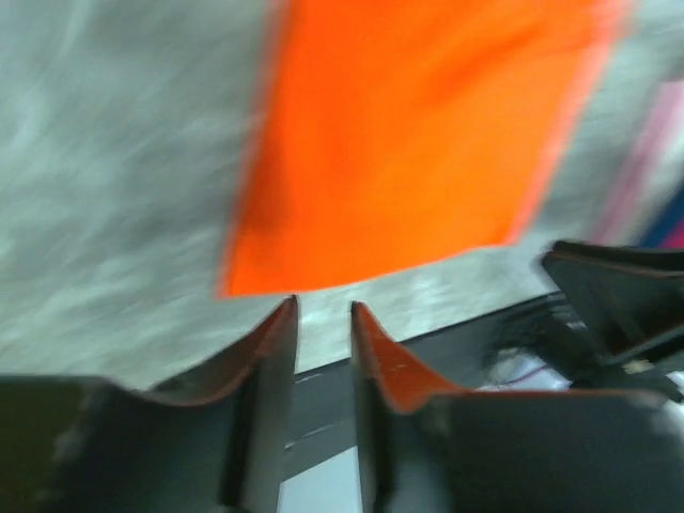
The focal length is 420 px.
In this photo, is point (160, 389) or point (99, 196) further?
point (99, 196)

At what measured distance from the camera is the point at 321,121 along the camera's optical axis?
0.187 meters

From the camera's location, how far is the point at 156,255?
0.599 feet

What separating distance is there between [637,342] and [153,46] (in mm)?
306

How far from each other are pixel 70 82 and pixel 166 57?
32 millimetres

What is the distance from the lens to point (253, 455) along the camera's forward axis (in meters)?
0.081

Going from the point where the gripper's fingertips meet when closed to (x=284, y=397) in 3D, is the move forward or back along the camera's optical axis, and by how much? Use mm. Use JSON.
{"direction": "back", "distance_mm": 27}

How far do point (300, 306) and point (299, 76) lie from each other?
0.436 ft

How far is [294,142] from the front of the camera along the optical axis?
0.610 ft

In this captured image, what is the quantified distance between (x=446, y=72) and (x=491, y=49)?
0.028 m

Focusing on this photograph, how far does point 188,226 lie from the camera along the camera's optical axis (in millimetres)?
184

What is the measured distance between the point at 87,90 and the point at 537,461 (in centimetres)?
16.1

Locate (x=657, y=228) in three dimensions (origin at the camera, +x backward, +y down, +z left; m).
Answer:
(-0.418, -0.031, -0.320)

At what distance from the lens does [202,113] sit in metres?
0.162

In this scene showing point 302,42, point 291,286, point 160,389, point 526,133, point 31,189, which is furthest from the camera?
point 526,133

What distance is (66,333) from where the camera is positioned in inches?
6.94

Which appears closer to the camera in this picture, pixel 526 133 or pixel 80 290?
pixel 80 290

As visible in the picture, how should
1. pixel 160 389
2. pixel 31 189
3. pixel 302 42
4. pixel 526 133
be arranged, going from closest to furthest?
pixel 160 389 → pixel 31 189 → pixel 302 42 → pixel 526 133

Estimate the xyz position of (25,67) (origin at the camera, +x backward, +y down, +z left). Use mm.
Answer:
(-125, -58, 95)

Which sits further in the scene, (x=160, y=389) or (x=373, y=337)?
(x=373, y=337)

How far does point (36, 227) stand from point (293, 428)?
22.9 cm

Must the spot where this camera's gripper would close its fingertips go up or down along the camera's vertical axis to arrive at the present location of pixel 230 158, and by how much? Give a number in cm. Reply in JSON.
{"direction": "up", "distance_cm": 6.1}

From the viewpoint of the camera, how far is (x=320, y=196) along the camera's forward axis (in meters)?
0.206

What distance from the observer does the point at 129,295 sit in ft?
0.606

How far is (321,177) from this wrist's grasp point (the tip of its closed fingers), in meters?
0.077

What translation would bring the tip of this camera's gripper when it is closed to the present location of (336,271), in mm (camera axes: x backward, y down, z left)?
(-89, -10, -3)

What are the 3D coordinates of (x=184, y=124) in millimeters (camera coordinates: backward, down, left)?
(-160, -52, 60)
